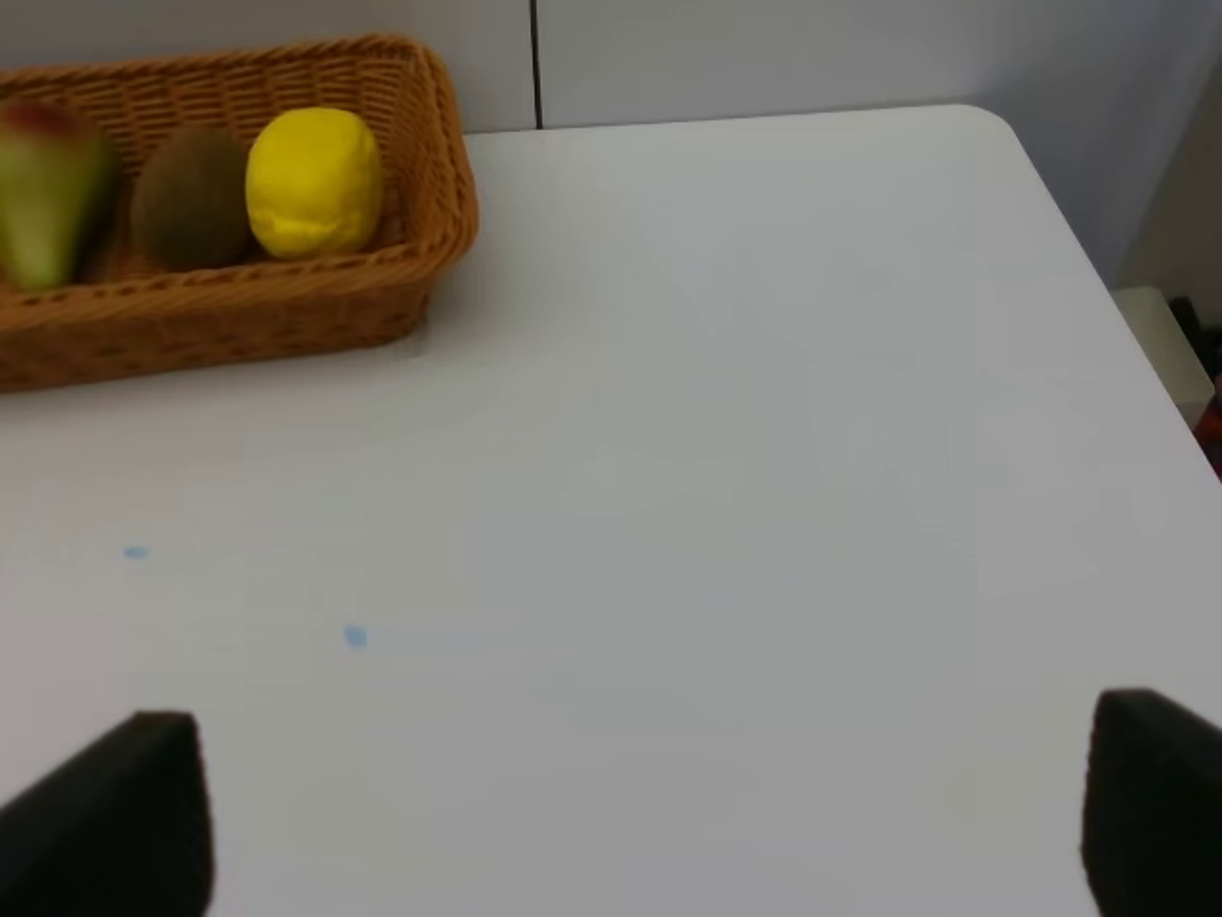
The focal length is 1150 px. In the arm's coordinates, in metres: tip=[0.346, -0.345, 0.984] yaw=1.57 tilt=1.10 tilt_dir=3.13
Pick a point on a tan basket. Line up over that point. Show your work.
Tan basket: at (134, 319)
Spot straight below the gripper: below the picture
Offset right in the picture: about -0.194 m
Offset up in the picture: about 0.299 m
Picture right, in the arm's axes = (cos(yaw), sin(yaw)) = (cos(1.57), sin(1.57)) = (0.001, 1.000)
Picture up, in the arm's axes = (-sin(yaw), cos(yaw)) = (-1.000, 0.001)
Move = offset right * picture right + offset up * picture up = -0.194 * (0.001, 1.000) + 0.299 * (-1.000, 0.001) = (-0.299, -0.194) m
Goal = tip + move = (0.346, -0.345) + (-0.299, -0.194) = (0.047, -0.539) m
Distance to move = sqrt((-0.299)^2 + (-0.194)^2) = 0.356 m
Lined up before the move (within 0.02 m)? 0.356 >= 0.02, so no
